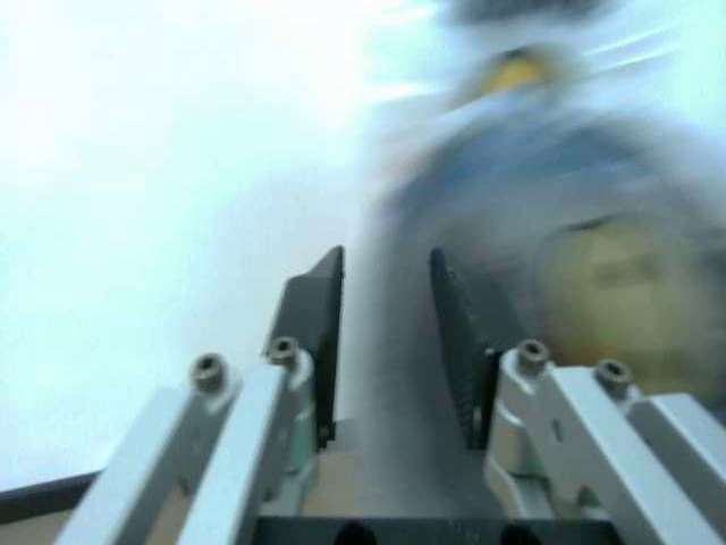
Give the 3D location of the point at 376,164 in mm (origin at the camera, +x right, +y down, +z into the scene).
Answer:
(18, -95, 414)

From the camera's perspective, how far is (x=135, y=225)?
0.399 m

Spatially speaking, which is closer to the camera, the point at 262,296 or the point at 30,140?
the point at 30,140

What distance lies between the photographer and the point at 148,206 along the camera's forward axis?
392mm

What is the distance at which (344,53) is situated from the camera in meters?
0.359

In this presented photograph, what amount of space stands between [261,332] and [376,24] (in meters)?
0.309

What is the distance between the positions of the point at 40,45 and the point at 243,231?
21.1 centimetres

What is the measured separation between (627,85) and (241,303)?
0.477 meters

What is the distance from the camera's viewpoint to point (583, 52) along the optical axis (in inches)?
14.82

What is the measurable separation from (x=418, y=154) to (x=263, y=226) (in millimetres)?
184

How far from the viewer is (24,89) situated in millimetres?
328

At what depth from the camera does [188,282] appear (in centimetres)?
43.8

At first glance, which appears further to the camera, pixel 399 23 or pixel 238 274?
pixel 238 274

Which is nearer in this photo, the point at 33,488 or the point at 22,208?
the point at 22,208

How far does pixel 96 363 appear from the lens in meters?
0.467

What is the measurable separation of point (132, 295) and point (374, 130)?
0.320 metres

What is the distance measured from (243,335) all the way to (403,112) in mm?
293

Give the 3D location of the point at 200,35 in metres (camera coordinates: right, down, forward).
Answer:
(-0.147, -0.166, 0.333)

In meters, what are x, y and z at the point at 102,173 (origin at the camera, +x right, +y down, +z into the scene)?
(-0.262, -0.079, 0.369)

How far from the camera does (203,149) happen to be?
1.234 feet

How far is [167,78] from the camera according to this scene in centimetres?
34.3
